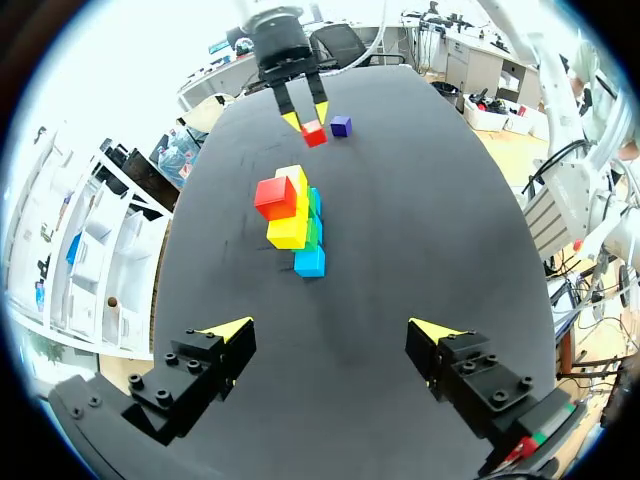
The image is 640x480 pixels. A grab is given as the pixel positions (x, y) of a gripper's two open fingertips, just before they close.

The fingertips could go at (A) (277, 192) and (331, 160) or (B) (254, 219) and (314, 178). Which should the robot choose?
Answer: B

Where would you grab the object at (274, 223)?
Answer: [[253, 217], [317, 180]]

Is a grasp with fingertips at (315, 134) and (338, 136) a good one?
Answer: No

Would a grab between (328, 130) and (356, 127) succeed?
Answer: Yes

